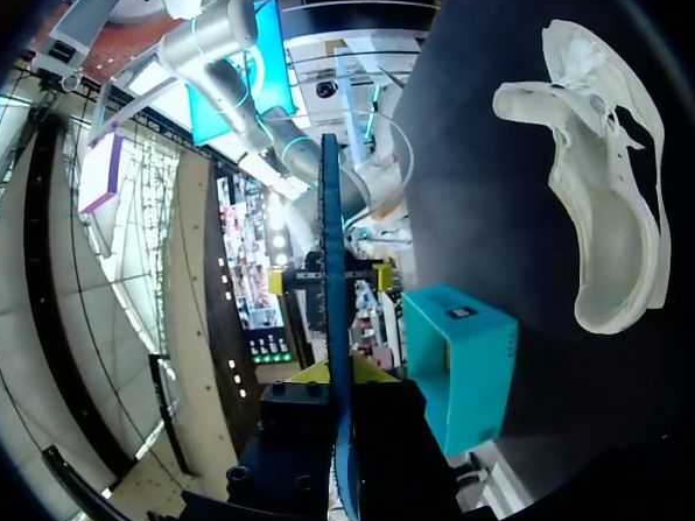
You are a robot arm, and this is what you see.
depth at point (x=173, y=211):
5012 mm
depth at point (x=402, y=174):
923 mm
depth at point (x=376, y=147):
4795 mm
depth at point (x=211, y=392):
5219 mm
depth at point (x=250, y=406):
6581 mm
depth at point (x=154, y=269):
4539 mm
